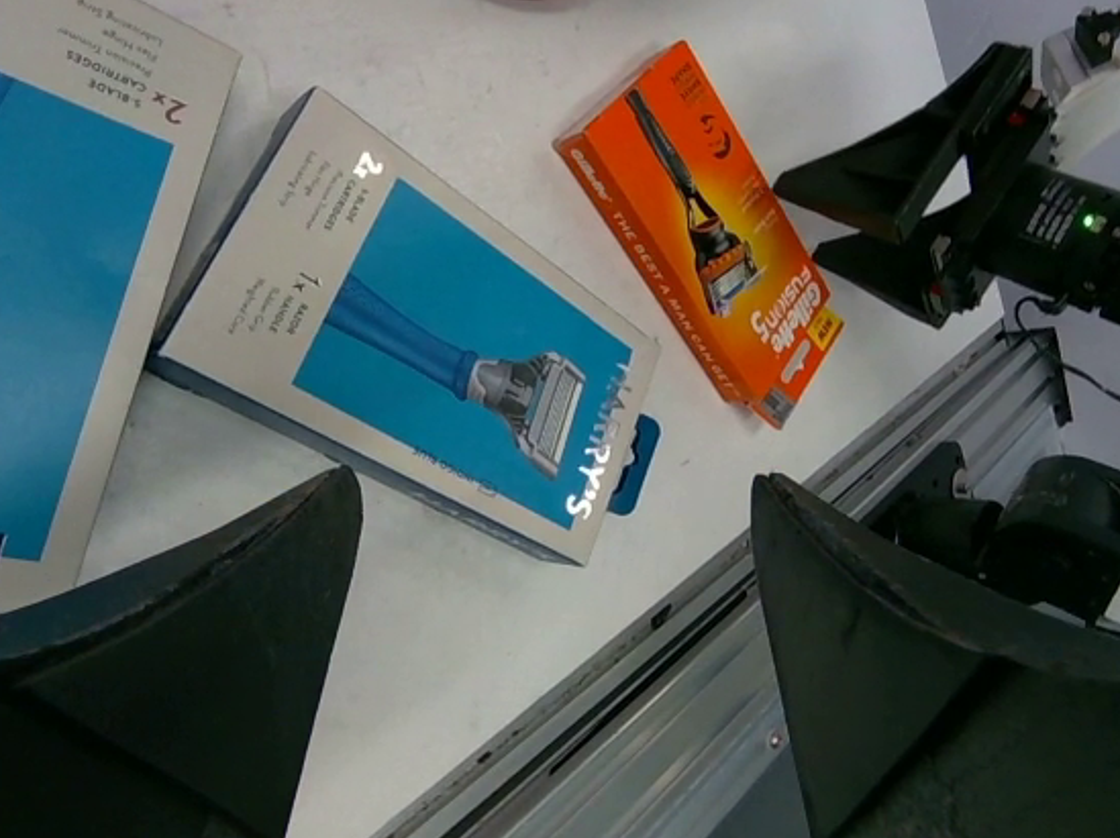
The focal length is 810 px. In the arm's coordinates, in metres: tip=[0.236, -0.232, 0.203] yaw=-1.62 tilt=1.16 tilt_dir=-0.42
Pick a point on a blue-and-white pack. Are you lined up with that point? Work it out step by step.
Blue-and-white pack: at (360, 310)
Going straight down, the gripper lands at: (250, 492)
Gap right in the picture ≈ 0.024 m
Gap up in the picture ≈ 0.065 m
Picture right, in the arm's axes = (cos(yaw), sin(yaw)) = (cos(-1.62), sin(-1.62)) = (-0.049, -0.999)
Picture up, in the arm's axes = (-sin(yaw), cos(yaw)) = (0.999, -0.049)
Move = gap right × picture right + gap up × picture up = 0.024 × (-0.049, -0.999) + 0.065 × (0.999, -0.049) = (0.064, -0.027) m
New position = tip + move = (0.236, -0.232) + (0.064, -0.027) = (0.300, -0.259) m
Distance to move = √(0.064² + (-0.027)²) = 0.069 m
Lined up (within 0.02 m)? 0.069 ≥ 0.02, so no
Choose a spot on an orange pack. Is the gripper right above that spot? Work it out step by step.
Orange pack: at (664, 164)
Going straight down, the gripper lands at: (250, 492)
Gap right in the picture ≈ 0.183 m
Gap up in the picture ≈ 0.169 m
Picture right, in the arm's axes = (cos(yaw), sin(yaw)) = (cos(-1.62), sin(-1.62)) = (-0.049, -0.999)
Picture up, in the arm's axes = (-sin(yaw), cos(yaw)) = (0.999, -0.049)
Move = gap right × picture right + gap up × picture up = 0.183 × (-0.049, -0.999) + 0.169 × (0.999, -0.049) = (0.160, -0.191) m
New position = tip + move = (0.236, -0.232) + (0.160, -0.191) = (0.396, -0.423) m
Distance to move = √(0.160² + (-0.191)²) = 0.249 m
Lined up (within 0.02 m)? 0.249 ≥ 0.02, so no
